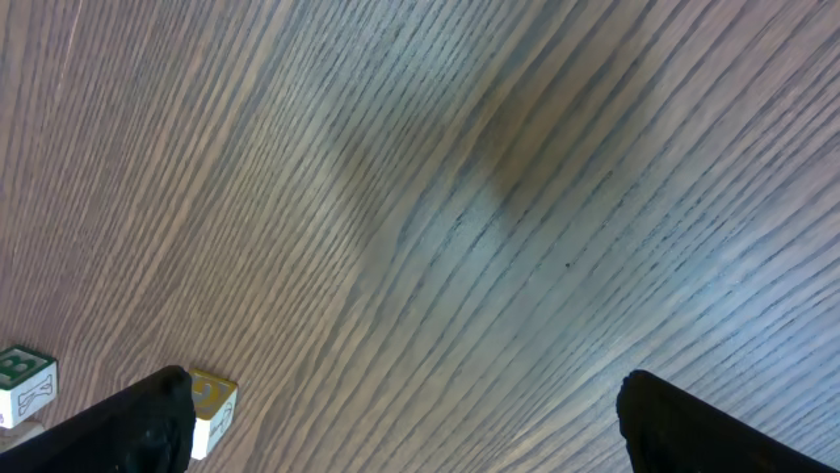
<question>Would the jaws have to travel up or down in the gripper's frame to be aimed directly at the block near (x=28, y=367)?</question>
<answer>down</answer>
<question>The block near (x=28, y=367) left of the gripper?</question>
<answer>yes</answer>
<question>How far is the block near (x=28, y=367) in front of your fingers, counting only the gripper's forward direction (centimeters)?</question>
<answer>12.7 cm</answer>
